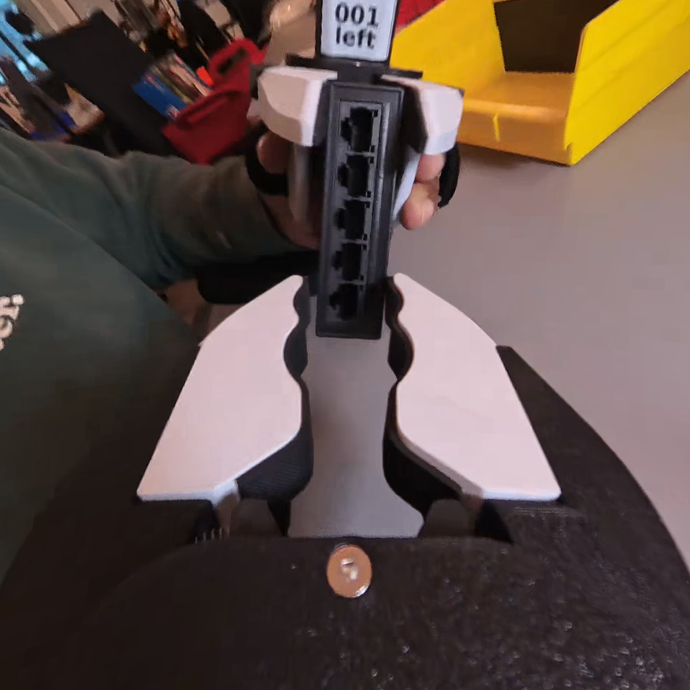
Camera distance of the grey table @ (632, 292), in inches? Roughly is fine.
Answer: Estimated at 8 inches.
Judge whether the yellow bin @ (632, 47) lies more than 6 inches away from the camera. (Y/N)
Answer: Y
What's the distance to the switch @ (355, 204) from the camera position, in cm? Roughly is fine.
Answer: 12 centimetres or so.
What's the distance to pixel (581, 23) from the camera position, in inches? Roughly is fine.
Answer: It's about 13 inches away.
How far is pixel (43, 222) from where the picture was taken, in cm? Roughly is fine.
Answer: It's roughly 26 centimetres from the lens.
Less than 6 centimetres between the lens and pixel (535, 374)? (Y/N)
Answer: N
